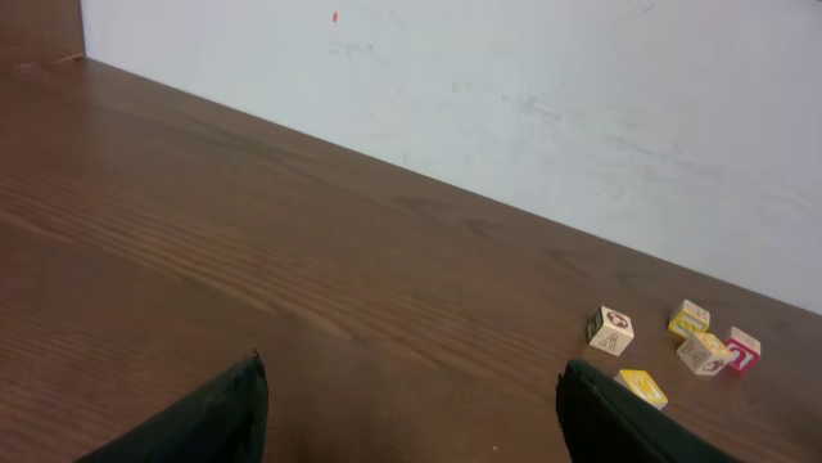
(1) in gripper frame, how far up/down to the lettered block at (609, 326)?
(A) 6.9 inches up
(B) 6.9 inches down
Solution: B
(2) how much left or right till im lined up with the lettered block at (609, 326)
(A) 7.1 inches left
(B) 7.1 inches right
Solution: B
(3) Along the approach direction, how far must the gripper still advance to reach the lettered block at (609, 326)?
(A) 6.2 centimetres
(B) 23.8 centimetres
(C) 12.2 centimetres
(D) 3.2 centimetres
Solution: B
